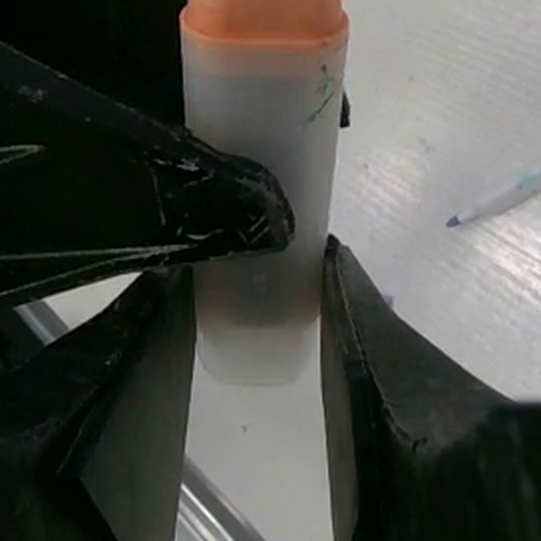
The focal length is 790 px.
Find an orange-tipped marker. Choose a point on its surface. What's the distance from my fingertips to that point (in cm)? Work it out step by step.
Where the fingertips would meet: pixel (258, 264), depth: about 14.9 cm
Orange-tipped marker: pixel (267, 122), depth: about 11.2 cm
Forward = object depth - fingertip depth = 11.2 - 14.9 = -3.7 cm
Right of the fingertips: about 0.3 cm
Down from the fingertips: about -2.5 cm
Straight-line distance = sqrt(forward^2 + right^2 + down^2) = sqrt((-3.7)^2 + 0.3^2 + (-2.5)^2) = 4.5 cm
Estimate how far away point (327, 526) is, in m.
0.407
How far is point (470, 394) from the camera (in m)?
0.080
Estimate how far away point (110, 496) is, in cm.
7.5
